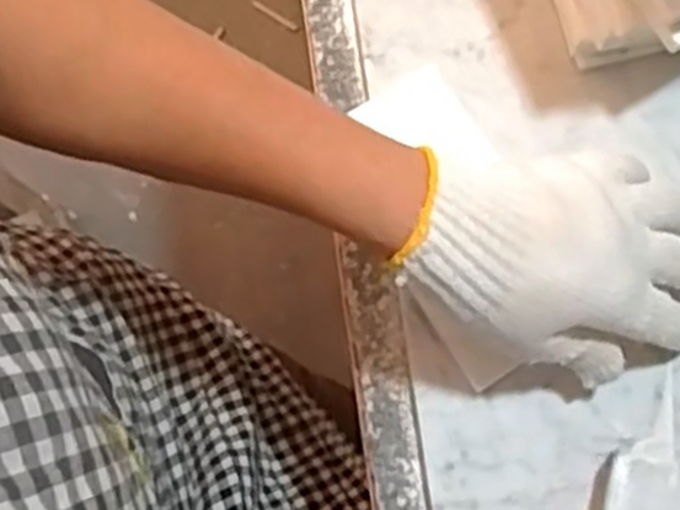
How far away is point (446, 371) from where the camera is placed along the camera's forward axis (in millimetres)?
455

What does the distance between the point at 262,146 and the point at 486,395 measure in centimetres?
17.4

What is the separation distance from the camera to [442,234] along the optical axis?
0.36 metres

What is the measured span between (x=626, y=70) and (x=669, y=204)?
0.10 meters

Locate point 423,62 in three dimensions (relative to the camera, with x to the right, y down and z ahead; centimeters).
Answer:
(4.5, -10.3, 48.7)

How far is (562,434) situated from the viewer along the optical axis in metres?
0.44

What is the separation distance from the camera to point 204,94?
349 millimetres

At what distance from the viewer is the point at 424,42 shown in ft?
1.61

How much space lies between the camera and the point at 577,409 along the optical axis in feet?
1.47

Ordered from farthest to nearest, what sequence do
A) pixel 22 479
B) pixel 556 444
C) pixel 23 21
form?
1. pixel 556 444
2. pixel 23 21
3. pixel 22 479

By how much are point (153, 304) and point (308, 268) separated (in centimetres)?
71.1

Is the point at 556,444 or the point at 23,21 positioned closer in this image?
the point at 23,21

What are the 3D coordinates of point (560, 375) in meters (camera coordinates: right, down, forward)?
(0.106, 0.057, 0.454)

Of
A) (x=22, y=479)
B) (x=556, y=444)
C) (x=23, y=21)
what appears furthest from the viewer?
(x=556, y=444)

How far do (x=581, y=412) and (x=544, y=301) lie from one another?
100 mm

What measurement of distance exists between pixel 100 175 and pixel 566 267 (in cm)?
101.9

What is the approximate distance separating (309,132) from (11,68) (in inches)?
4.47

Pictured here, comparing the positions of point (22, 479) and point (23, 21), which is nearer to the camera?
point (22, 479)

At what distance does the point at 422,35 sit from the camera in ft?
1.61

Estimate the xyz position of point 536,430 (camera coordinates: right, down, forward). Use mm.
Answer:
(93, 82, 445)

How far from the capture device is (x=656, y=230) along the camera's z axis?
412 mm

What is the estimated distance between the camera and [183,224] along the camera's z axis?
1.31m
